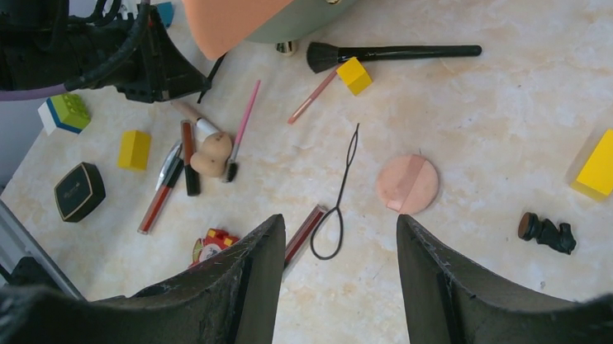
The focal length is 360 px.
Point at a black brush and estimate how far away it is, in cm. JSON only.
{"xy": [387, 53], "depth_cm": 38.3}
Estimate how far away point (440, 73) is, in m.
0.368
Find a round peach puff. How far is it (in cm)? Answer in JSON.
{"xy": [406, 185], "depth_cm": 33.9}
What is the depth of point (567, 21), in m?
0.337
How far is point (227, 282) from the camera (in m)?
0.080
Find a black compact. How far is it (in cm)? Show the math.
Position in the image: (79, 191)
Edge pixels: (59, 213), (99, 172)
Apparent size = sqrt((99 - 59)**2 + (213 - 172)**2) = 57 px
Real size ~ 7.5 cm
Depth = focal length * real size / apparent size = 360 * 7.5 / 57 = 47.4 cm
